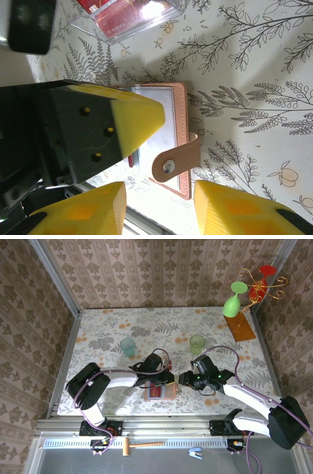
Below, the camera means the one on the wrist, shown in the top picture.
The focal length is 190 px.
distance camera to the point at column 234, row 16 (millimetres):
130
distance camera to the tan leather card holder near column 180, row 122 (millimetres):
158
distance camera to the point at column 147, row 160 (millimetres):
206
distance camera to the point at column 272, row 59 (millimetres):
122
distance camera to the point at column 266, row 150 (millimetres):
135
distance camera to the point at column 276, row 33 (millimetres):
117
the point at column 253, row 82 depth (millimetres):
132
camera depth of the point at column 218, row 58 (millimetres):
144
